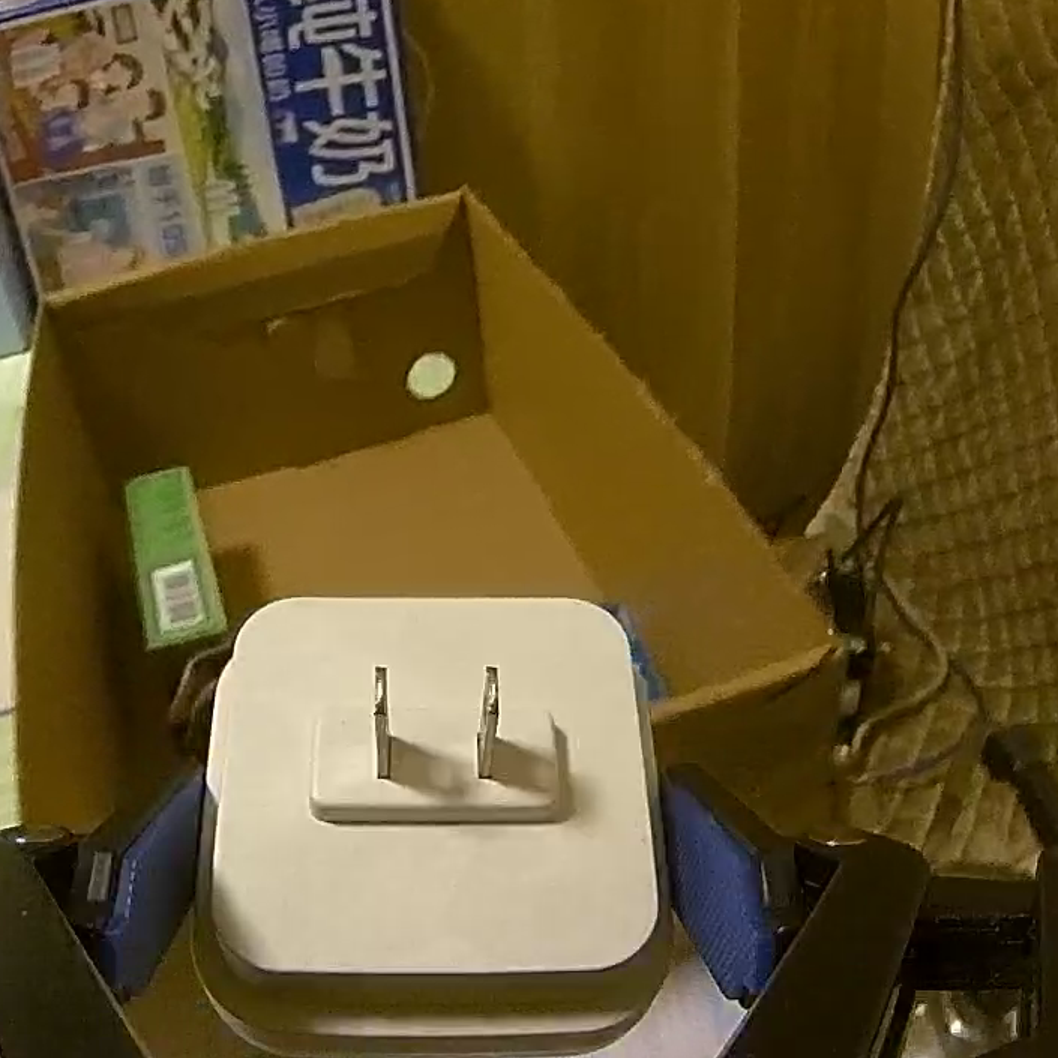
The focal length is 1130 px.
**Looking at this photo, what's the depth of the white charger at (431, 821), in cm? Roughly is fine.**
12 cm.

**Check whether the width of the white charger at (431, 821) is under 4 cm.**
No.

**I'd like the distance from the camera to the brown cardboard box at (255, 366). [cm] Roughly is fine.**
55 cm.

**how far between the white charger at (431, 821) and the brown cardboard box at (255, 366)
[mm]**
447 mm.

